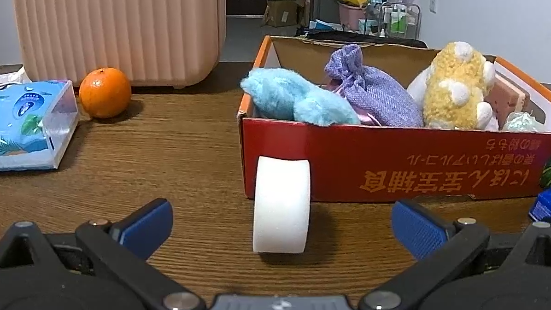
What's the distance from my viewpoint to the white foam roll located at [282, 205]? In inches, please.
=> 7.2 in
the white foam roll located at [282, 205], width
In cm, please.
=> 3.1 cm
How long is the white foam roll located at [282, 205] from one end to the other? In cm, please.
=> 5.6 cm
